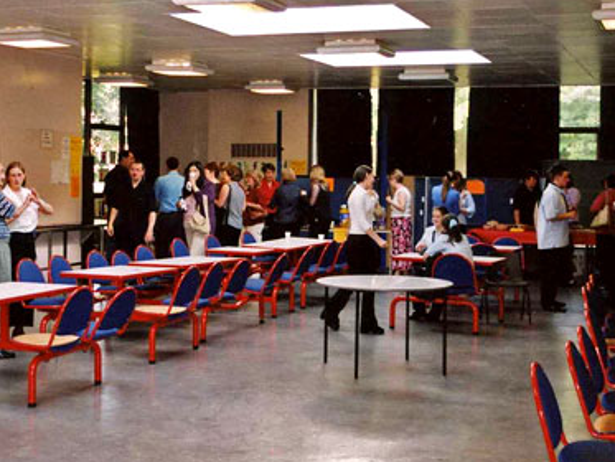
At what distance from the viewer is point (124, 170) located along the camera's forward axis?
446 inches

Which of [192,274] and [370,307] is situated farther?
[370,307]

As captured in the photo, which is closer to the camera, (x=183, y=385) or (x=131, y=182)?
(x=183, y=385)

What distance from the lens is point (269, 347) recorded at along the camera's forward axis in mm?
9249

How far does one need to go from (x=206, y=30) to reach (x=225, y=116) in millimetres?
8259

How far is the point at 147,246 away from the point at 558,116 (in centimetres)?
891

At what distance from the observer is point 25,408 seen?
6.65m

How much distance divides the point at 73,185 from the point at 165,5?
5.40m

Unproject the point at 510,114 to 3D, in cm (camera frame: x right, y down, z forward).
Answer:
(347, -200, 1743)

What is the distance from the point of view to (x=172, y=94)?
63.7 feet

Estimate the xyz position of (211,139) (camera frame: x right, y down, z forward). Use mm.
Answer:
(-1832, -1752, 19101)

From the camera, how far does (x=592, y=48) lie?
1182 cm

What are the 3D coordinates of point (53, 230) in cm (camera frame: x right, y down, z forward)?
(-329, -1, 1281)

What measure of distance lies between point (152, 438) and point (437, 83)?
11294 millimetres

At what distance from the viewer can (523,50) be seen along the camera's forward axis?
12064 millimetres

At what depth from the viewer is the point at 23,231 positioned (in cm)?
916

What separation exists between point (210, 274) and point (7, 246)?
5.85ft

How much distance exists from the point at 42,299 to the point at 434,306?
471 cm

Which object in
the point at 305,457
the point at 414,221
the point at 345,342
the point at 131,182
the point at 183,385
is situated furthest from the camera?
the point at 414,221

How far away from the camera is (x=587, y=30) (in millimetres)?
10385

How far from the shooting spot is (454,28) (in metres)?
10.3

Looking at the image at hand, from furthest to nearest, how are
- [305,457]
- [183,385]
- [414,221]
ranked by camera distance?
1. [414,221]
2. [183,385]
3. [305,457]

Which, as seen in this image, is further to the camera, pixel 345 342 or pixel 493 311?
pixel 493 311
